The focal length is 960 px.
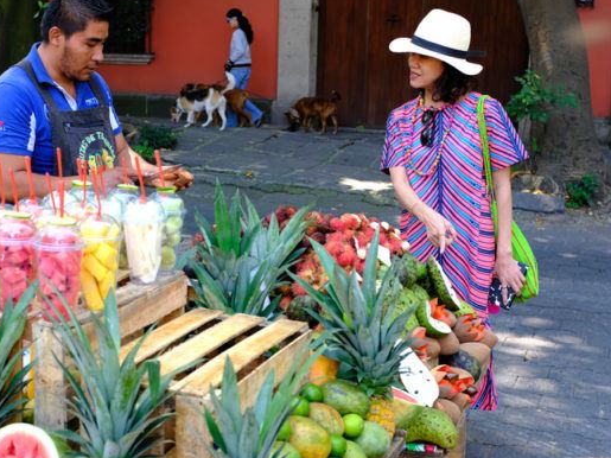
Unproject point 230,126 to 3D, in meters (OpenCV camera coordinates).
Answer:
(-1.19, -1.64, 15.29)

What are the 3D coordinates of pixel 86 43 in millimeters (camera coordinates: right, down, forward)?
(-870, -736, 3778)

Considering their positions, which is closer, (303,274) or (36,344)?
(36,344)

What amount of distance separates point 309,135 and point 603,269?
6946 millimetres

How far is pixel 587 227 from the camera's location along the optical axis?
33.4 feet

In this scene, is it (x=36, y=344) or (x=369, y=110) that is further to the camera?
(x=369, y=110)

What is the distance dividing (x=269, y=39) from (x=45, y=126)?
12.3 m

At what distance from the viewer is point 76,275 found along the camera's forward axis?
2.57 meters

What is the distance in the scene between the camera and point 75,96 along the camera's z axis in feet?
13.1

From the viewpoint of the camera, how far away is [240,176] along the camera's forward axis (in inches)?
476

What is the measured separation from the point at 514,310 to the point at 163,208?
4.90 m

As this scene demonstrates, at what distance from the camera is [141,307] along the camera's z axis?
275cm

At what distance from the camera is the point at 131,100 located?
54.1ft

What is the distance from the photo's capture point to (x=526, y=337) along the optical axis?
6.76 m

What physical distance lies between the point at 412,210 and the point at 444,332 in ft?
2.18

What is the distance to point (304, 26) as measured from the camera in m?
15.5

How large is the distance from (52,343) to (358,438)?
1.01 metres

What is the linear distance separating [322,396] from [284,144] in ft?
36.9

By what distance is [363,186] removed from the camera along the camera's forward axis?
37.9ft

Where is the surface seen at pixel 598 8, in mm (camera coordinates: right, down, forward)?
(4221, -3174, 14199)

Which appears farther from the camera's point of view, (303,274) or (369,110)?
(369,110)

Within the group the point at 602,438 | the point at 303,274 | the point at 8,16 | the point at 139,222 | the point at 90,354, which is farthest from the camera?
the point at 8,16

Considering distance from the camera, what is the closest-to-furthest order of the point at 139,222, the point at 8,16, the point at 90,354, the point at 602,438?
the point at 90,354
the point at 139,222
the point at 602,438
the point at 8,16
